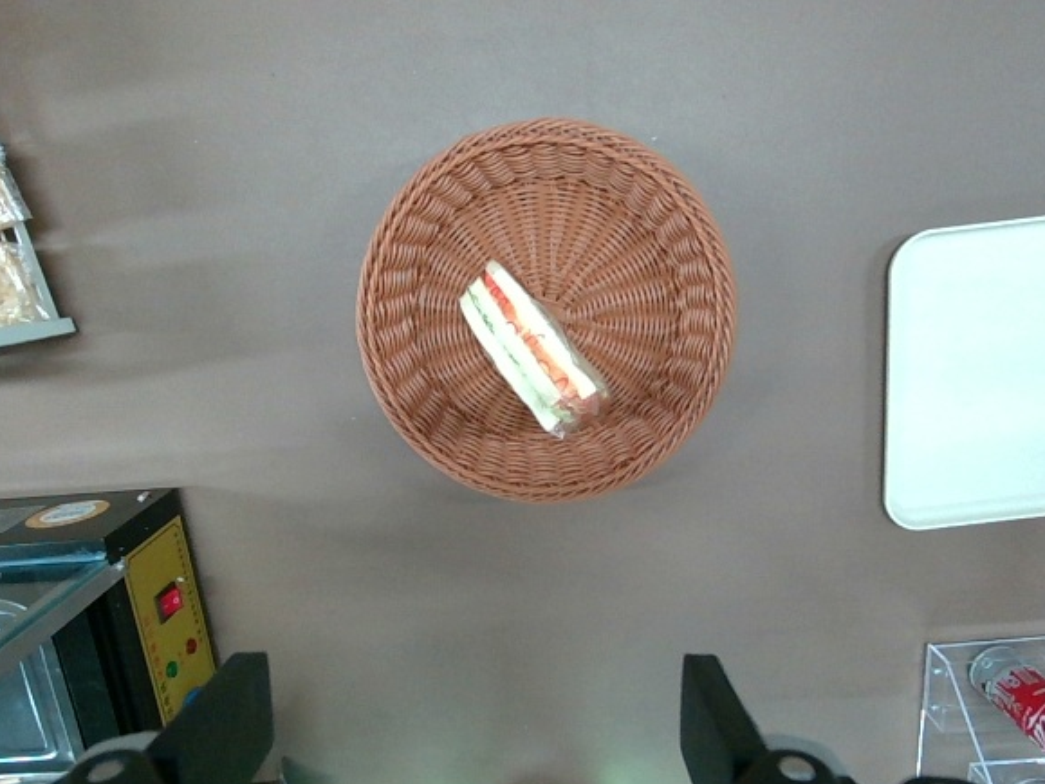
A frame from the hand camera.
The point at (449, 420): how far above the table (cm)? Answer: 2.3 centimeters.
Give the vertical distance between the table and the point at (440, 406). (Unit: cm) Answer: 2.0 centimeters.
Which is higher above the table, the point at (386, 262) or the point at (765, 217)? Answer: The point at (386, 262).
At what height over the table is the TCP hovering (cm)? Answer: 45.6 centimeters.
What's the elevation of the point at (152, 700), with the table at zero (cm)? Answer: 11.5 centimeters.
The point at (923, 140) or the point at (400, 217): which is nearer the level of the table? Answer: The point at (923, 140).
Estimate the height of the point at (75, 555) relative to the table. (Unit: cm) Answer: 12.7 centimeters.
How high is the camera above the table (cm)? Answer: 59.9 centimeters.
